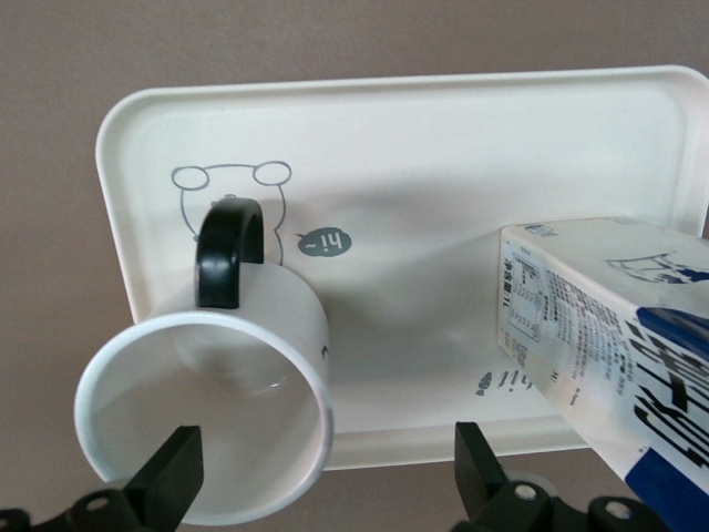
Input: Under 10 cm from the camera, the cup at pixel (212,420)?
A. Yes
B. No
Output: B.
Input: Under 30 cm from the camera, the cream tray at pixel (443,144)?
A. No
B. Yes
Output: B.
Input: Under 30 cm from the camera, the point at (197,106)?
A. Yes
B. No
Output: A.
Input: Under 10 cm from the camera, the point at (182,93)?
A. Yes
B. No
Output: B.
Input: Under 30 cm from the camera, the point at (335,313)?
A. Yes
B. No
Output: A.
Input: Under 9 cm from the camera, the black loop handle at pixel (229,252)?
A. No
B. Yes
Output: A.
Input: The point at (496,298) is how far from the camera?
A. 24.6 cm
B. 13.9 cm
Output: A.
